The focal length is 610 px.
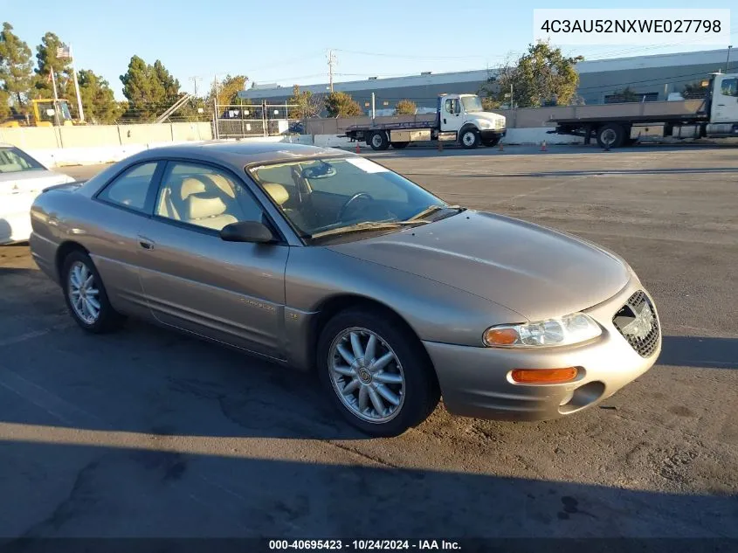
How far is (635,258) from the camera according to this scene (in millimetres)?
6918

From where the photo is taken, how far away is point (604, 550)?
2.46m

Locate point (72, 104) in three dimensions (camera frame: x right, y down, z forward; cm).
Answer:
(-2763, -1601, 5650)

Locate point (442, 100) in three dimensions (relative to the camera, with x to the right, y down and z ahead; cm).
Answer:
(380, -910, 3147)

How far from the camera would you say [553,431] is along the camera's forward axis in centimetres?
337

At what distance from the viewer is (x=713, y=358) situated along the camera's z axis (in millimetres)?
4195

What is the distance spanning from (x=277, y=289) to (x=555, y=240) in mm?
1807

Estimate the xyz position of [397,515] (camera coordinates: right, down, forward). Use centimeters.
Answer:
(13, 107, 272)

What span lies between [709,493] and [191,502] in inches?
94.3

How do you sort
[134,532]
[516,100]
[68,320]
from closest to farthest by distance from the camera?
[134,532] → [68,320] → [516,100]

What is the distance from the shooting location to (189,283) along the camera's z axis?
4.01m

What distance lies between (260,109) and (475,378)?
57754 millimetres

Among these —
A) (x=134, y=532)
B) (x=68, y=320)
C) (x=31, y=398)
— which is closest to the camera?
(x=134, y=532)

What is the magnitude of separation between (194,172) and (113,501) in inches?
90.8

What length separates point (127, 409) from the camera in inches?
148

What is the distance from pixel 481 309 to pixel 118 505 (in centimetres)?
195

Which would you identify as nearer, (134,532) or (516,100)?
(134,532)

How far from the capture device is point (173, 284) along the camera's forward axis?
4121 millimetres

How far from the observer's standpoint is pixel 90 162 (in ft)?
100

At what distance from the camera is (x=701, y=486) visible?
2838 millimetres

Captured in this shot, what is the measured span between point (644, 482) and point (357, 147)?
3297cm

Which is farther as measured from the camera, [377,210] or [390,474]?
[377,210]
